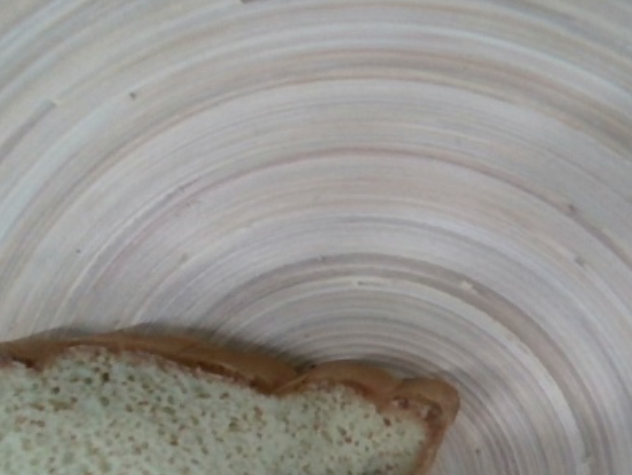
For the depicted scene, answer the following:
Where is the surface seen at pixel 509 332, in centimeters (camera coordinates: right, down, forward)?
(4.8, 2.4, 15.0)

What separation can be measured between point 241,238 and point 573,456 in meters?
0.10

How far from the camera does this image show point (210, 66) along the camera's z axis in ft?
0.49

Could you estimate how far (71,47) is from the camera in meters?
0.15

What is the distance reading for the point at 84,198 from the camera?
164mm

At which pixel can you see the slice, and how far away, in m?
(106,467), 0.153 m

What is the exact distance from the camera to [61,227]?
0.544 feet

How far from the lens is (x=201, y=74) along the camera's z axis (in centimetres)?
15.2

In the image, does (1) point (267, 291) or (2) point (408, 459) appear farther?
(1) point (267, 291)

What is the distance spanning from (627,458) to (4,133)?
17.2 cm

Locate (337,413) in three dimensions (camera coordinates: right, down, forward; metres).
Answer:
(0.005, 0.041, 0.143)

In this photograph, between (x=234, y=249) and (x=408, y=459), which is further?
(x=234, y=249)

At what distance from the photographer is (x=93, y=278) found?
0.17 m

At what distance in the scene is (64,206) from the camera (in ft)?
0.54

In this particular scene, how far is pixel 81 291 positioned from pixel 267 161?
2.41 inches

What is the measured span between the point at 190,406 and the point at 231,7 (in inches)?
3.64

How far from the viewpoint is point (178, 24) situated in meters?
0.15
